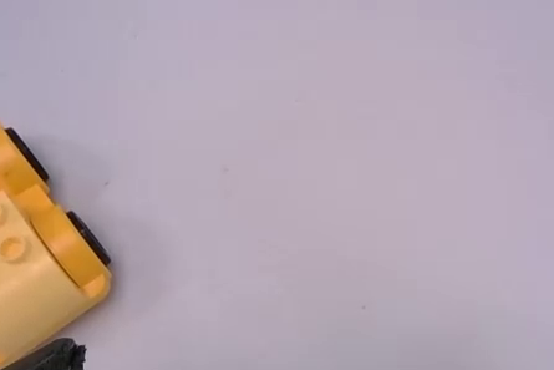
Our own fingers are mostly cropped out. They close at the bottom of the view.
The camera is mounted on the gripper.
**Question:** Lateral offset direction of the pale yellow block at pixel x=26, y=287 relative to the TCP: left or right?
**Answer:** Confirmed: left.

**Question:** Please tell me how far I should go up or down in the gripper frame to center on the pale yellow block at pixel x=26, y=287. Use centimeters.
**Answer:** It's 3.2 centimeters down.

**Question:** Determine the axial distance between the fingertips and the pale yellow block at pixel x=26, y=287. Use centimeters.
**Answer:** About 6.5 centimeters, forward only.

